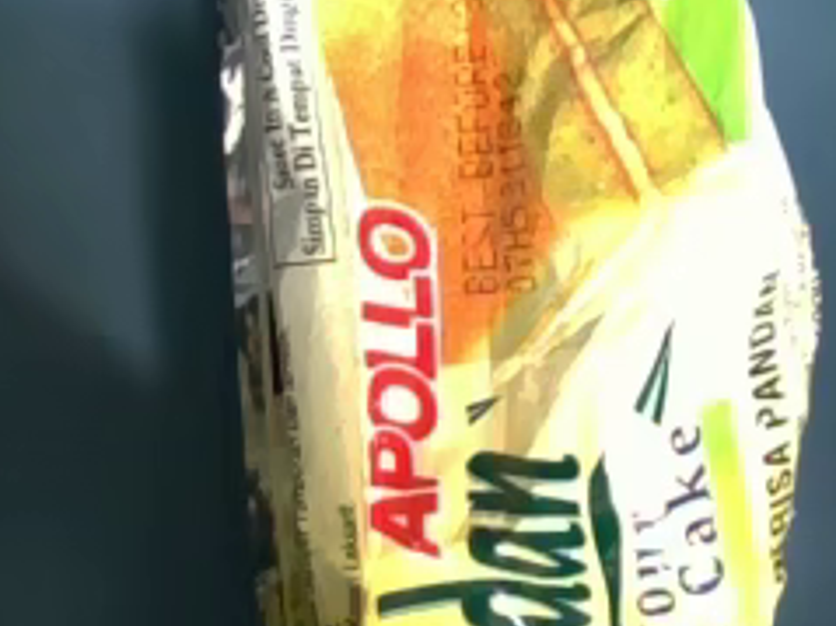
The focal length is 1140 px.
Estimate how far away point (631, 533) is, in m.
0.099
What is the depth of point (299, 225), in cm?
9.6
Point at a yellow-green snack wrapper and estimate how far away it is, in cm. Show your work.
Location: (522, 236)
Endpoints: (244, 310), (804, 256)
Size in pixels = sqrt((804 - 244)^2 + (310 - 256)^2) = 563 px
Physical size: about 5.0 cm
Depth = focal length * physical size / size in pixels = 1140 * 5.0 / 563 = 10.1 cm
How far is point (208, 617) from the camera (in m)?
0.107
